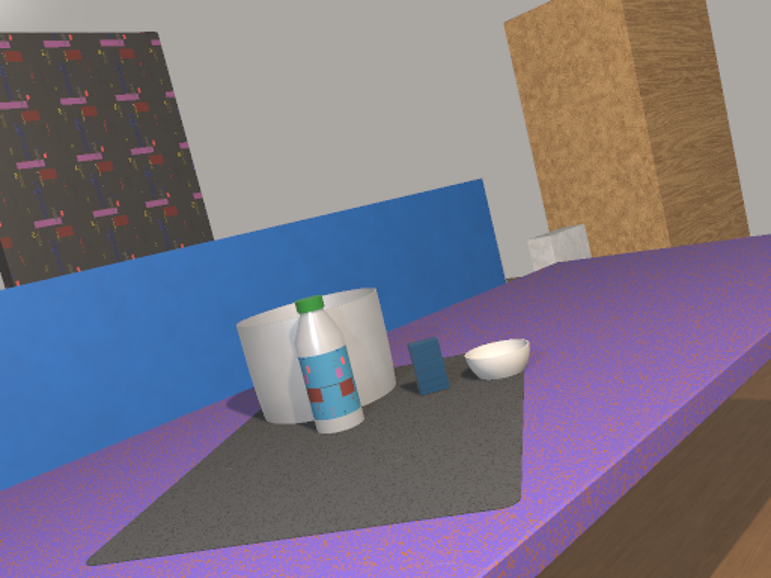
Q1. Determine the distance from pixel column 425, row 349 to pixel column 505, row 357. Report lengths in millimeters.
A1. 89 millimeters.

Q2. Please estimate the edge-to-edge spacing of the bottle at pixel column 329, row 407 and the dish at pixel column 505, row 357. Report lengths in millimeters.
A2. 133 millimeters.

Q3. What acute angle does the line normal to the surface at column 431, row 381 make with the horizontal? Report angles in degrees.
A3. 0 deg.

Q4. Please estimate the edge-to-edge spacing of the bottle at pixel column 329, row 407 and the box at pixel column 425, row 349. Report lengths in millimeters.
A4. 72 millimeters.

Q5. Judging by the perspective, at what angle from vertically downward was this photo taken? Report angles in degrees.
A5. 84 deg.

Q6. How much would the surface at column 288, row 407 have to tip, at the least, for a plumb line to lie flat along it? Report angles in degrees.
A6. 4 deg.

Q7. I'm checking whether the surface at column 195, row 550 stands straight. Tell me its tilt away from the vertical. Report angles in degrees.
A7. 87 deg.

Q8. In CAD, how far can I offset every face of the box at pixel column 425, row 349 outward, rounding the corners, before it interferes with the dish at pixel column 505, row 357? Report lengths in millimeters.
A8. 28 millimeters.

